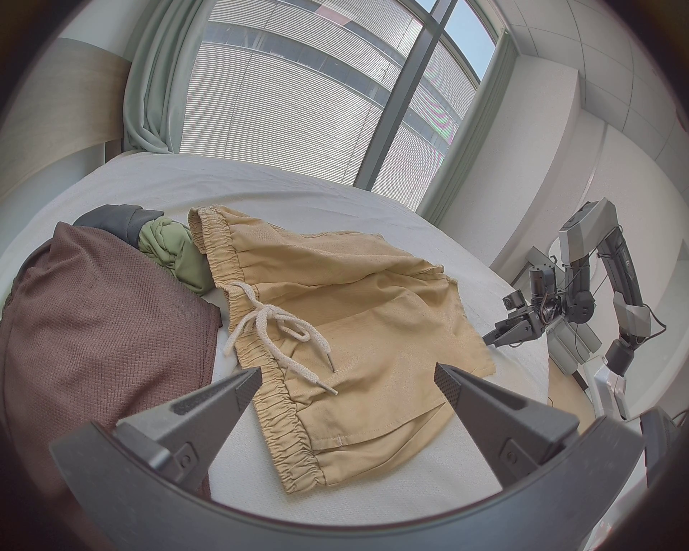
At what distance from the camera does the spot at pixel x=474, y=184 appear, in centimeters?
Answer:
163.6 centimeters
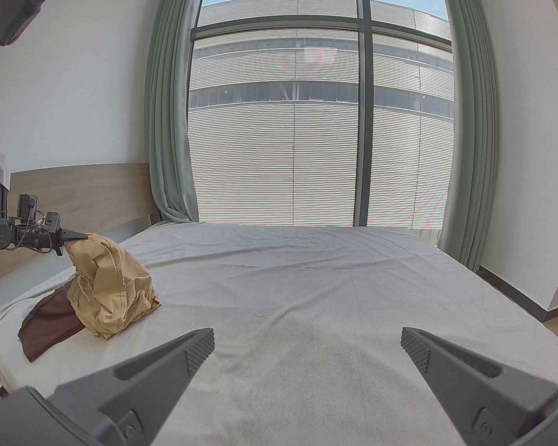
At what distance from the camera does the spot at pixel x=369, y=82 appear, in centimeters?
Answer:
119.3 centimeters
